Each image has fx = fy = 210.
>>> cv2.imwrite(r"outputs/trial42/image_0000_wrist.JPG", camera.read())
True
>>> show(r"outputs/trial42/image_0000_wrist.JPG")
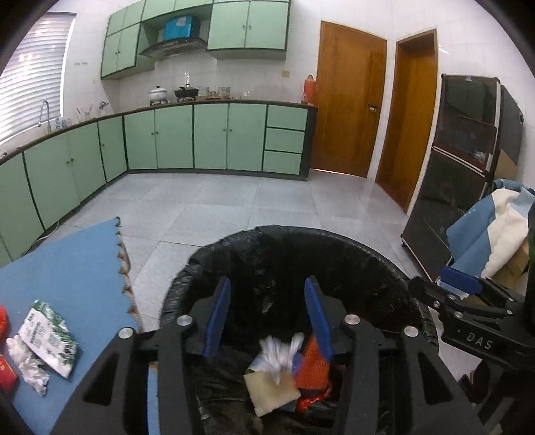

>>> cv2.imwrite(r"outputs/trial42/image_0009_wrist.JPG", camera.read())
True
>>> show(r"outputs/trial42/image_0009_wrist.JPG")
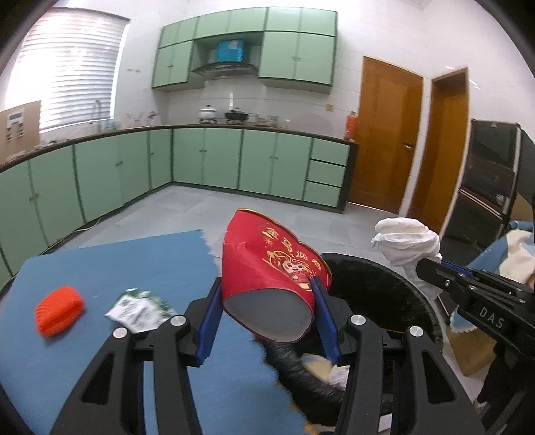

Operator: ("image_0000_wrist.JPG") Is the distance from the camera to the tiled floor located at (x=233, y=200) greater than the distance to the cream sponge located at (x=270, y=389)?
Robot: yes
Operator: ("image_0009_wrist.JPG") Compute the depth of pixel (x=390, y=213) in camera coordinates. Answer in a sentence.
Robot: From where the picture was taken, pixel (x=390, y=213) is about 233.7 cm away.
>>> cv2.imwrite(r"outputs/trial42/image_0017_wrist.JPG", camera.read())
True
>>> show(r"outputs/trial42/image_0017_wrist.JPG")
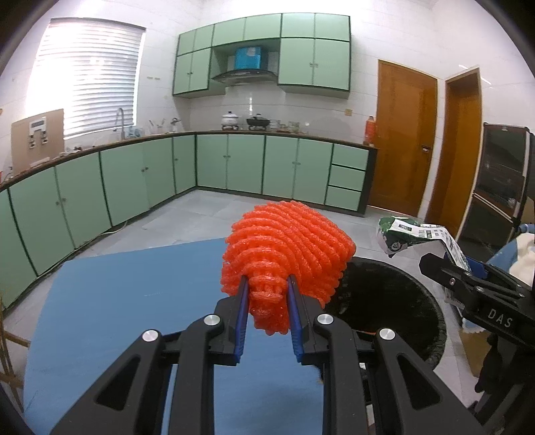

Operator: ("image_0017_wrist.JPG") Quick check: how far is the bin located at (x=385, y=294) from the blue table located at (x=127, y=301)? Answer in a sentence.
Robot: The estimated distance from the blue table located at (x=127, y=301) to the bin located at (x=385, y=294) is 59.5 cm.
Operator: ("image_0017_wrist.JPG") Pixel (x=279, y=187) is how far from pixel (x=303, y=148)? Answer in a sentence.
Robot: The actual distance between pixel (x=303, y=148) and pixel (x=279, y=187) is close to 50.1 cm.
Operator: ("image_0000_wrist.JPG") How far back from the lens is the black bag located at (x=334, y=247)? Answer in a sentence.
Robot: The z-distance from the camera to the black bag located at (x=334, y=247) is 32.0 cm.
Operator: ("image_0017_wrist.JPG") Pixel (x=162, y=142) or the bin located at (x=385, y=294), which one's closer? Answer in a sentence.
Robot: In the depth comparison of the bin located at (x=385, y=294) and pixel (x=162, y=142), the closer one is the bin located at (x=385, y=294).
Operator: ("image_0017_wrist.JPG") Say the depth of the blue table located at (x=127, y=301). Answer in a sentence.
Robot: The range from the camera to the blue table located at (x=127, y=301) is 31.6 cm.
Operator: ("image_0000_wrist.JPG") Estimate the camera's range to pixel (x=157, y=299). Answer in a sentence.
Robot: The depth of pixel (x=157, y=299) is 73.8 cm.
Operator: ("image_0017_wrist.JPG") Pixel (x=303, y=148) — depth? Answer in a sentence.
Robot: Pixel (x=303, y=148) lies at roughly 192.2 cm from the camera.
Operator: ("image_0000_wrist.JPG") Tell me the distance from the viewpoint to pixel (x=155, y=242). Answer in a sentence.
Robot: The depth of pixel (x=155, y=242) is 104.2 cm.
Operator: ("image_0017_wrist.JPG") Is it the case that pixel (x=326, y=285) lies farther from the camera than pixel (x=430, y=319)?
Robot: no
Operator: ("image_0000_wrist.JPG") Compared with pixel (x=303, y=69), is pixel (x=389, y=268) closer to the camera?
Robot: yes
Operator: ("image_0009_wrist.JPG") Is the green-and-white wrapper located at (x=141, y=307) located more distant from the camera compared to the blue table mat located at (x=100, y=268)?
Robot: no
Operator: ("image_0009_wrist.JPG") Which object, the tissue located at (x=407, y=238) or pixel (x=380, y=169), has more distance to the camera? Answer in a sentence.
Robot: Of the tissue located at (x=407, y=238) and pixel (x=380, y=169), the one sitting further away is pixel (x=380, y=169).
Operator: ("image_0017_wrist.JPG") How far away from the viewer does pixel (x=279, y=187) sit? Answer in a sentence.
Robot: In camera coordinates, pixel (x=279, y=187) has a depth of 218.4 cm.
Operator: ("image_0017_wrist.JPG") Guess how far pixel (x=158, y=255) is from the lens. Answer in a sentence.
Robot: The z-distance from the camera to pixel (x=158, y=255) is 45.9 cm.
